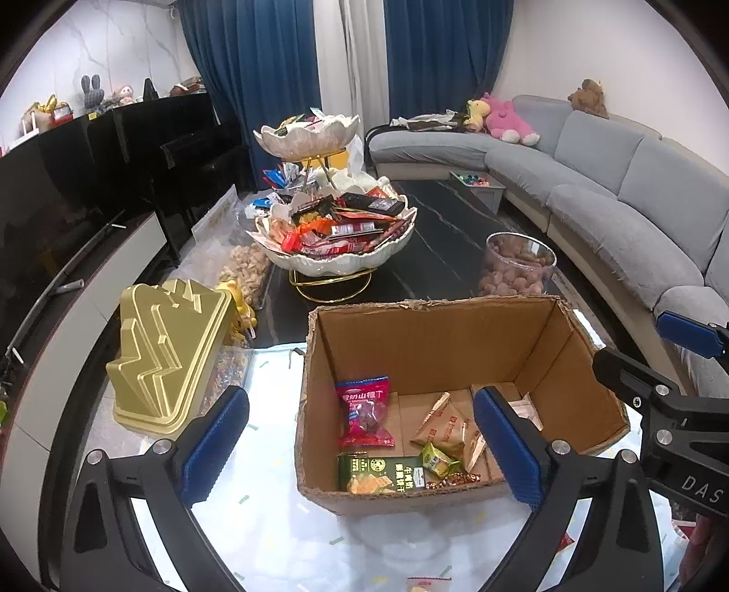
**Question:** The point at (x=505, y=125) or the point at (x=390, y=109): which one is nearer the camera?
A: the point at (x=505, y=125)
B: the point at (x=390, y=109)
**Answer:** A: the point at (x=505, y=125)

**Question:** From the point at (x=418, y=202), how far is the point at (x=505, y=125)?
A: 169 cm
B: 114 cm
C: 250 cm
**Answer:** A: 169 cm

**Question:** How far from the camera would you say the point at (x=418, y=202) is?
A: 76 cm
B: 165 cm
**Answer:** A: 76 cm

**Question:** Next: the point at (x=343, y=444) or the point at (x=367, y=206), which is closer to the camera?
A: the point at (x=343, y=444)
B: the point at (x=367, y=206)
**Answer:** A: the point at (x=343, y=444)

